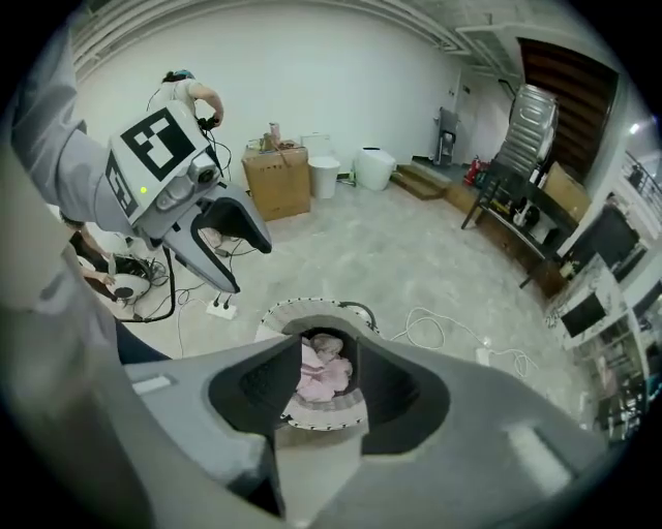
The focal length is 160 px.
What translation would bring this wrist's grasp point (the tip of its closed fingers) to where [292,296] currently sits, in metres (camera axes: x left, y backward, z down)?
(0.227, -0.897, 0.179)

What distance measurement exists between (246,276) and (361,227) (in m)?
1.108

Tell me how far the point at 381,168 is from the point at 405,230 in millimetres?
992

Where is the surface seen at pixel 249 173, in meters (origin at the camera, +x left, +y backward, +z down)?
(0.660, -1.148, -0.747)

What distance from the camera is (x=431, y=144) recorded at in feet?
7.549

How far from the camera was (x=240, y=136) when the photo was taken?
1429 millimetres

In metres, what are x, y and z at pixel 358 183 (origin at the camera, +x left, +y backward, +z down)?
(-0.466, -2.206, -1.176)

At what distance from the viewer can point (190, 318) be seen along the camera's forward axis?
2.794 ft

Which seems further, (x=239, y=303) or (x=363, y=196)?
(x=363, y=196)

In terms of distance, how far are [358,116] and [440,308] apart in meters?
2.459

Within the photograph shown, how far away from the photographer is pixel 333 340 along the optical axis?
0.709 meters

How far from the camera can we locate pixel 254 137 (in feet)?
4.936

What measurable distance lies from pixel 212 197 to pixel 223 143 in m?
2.139

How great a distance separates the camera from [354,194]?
196.1 cm

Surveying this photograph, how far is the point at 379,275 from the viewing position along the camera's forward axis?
111.2cm

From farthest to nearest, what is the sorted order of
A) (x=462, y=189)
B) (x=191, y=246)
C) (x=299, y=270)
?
(x=462, y=189) > (x=299, y=270) > (x=191, y=246)

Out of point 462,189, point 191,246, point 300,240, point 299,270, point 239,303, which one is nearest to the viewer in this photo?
point 191,246

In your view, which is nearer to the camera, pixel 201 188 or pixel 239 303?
pixel 201 188

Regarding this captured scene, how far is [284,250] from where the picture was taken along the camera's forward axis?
1274 millimetres

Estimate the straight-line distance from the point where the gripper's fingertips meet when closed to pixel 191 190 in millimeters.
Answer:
183

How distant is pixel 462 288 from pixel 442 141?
9.209 ft

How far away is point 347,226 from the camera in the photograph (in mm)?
1496

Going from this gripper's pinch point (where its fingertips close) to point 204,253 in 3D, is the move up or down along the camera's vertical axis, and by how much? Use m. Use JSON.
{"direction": "up", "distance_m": 0.061}

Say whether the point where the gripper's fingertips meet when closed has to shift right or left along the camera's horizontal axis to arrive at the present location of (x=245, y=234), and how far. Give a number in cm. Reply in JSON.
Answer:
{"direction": "left", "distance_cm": 11.1}

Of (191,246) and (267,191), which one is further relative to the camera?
(267,191)

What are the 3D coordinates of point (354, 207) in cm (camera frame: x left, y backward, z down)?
(-30.8, -174.5, -62.4)

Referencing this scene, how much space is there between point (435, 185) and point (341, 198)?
149.2cm
